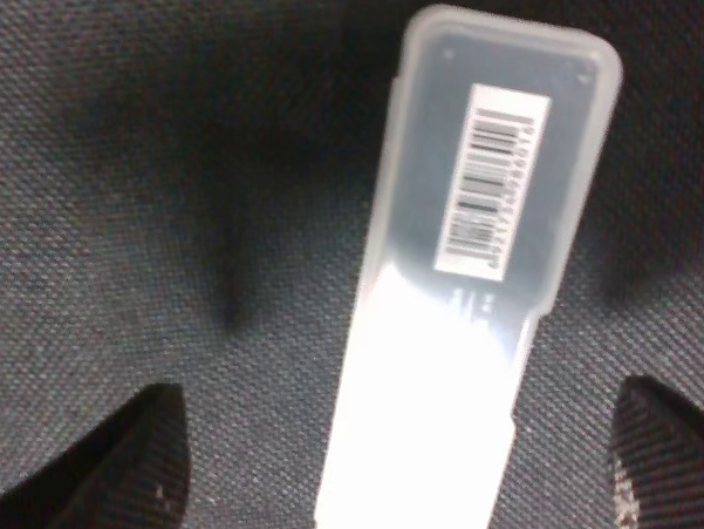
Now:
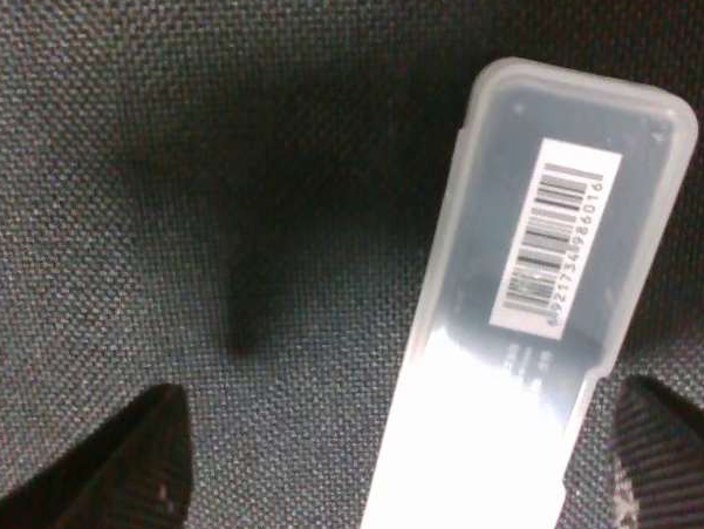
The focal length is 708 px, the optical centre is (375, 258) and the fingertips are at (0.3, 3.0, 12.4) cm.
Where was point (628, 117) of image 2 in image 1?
[554, 60]
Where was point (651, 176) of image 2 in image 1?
[579, 117]
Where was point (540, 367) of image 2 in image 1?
[485, 309]
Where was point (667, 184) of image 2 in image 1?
[594, 125]
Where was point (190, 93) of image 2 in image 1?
[121, 51]
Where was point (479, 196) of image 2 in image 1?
[416, 144]
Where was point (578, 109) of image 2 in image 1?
[505, 54]
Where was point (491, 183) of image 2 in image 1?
[426, 130]
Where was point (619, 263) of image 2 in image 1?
[552, 204]
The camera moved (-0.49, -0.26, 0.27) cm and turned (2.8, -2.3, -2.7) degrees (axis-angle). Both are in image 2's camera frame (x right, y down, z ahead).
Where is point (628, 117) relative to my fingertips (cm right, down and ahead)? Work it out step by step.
In image 1: (554, 60)
Lens distortion: small
Corrected for the turn = (554, 60) rotated by (-2.8, 2.3, 2.7) degrees = (591, 104)
Disparity in x = 591 − 628 = -37 px
Pixels from centre = 591 − 375 = 216 px
Depth = (focal length × move right − pixels from centre × move ahead) / disparity = (708 × (-0.49) − 216 × 0.27) / (-37) = (-346.92 − 58.32) / (-37) = -405.24 / (-37) = 11.0 cm
Right of the camera = (x − centre x) × depth / focal length = (628 − 375) × 11.0 / 708 = 3.9 cm
Down from the camera = (y − centre y) × depth / focal length = (117 − 258) × 11.0 / 708 = -2.2 cm
Offset = (right, down, depth) − fingertips = (3.9, -2.2, 11.0) − (0.3, 3.0, 12.4) = (3.6, -5.2, -1.4) cm
Is that point where the fingertips would close? no
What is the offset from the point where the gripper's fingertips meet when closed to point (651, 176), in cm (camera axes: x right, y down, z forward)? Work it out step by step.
In image 1: (579, 117)
Lens distortion: small
Corrected for the turn = (579, 117) rotated by (-2.8, 2.3, 2.7) degrees = (614, 162)
Disparity in x = 614 − 651 = -37 px
Pixels from centre = 614 − 375 = 239 px
Depth = (focal length × move right − pixels from centre × move ahead) / disparity = (708 × (-0.49) − 239 × 0.27) / (-37) = (-346.92 − 64.53) / (-37) = -411.45 / (-37) = 11.1 cm
Right of the camera = (x − centre x) × depth / focal length = (651 − 375) × 11.1 / 708 = 4.3 cm
Down from the camera = (y − centre y) × depth / focal length = (176 − 258) × 11.1 / 708 = -1.3 cm
Offset = (right, down, depth) − fingertips = (4.3, -1.3, 11.1) − (0.3, 3.0, 12.4) = (4.0, -4.3, -1.3) cm
Is that point where the fingertips would close? no
